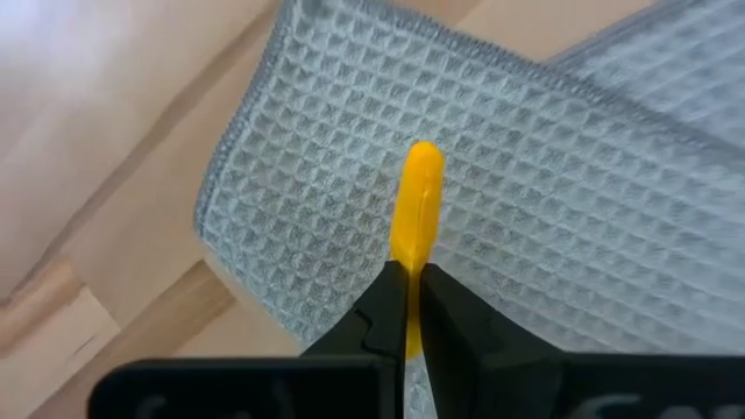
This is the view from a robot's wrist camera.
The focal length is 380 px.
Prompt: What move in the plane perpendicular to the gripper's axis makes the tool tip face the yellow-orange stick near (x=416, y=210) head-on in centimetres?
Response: Shift it 0.1cm to the right and 1.9cm up.

